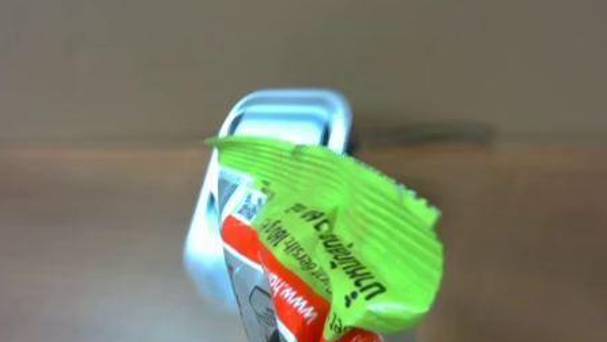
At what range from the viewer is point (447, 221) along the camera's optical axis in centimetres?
30.2

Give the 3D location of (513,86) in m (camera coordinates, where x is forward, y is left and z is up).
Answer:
(0.291, -0.139, 0.056)

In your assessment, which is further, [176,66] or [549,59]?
[176,66]

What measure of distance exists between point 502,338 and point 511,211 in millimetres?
88

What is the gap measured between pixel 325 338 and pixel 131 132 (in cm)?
41.9

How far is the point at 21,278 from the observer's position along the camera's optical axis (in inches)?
14.88

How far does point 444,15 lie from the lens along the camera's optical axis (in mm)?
266

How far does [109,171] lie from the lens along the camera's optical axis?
0.45m

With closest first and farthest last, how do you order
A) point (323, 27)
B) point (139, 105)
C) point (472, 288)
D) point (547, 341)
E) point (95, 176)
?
point (547, 341), point (472, 288), point (323, 27), point (139, 105), point (95, 176)

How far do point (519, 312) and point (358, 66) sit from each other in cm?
18.8

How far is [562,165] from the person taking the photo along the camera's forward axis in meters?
0.31

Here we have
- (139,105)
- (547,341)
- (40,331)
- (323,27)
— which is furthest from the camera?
(139,105)

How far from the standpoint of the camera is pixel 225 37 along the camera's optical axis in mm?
322

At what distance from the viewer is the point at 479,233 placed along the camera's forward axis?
0.949 ft

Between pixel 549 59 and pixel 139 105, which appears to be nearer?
pixel 549 59

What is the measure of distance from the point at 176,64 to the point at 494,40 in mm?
235

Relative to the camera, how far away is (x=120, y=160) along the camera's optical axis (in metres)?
0.45

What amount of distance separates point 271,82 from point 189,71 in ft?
0.23

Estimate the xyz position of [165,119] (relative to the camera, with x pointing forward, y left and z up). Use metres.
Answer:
(0.416, 0.129, 0.048)

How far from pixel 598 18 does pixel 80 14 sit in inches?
13.70

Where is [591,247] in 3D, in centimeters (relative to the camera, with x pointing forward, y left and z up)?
(26.3, -17.5, -4.6)

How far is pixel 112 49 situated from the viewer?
1.189 feet

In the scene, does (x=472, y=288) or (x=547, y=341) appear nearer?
(x=547, y=341)
